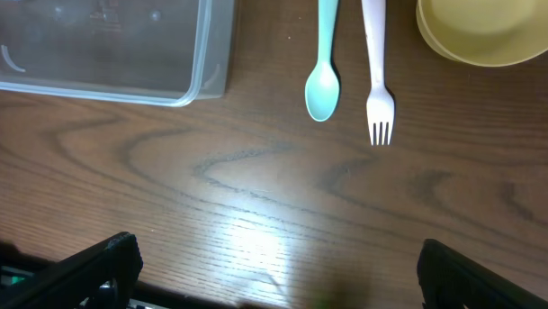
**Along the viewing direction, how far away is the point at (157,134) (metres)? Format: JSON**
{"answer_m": 0.330}

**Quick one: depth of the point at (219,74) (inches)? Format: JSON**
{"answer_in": 12.2}

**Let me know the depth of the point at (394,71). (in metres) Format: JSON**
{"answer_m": 0.281}

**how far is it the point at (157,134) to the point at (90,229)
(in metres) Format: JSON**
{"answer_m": 0.155}

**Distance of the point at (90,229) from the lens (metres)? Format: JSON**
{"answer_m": 0.363}

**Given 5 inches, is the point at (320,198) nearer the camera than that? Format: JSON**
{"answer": false}

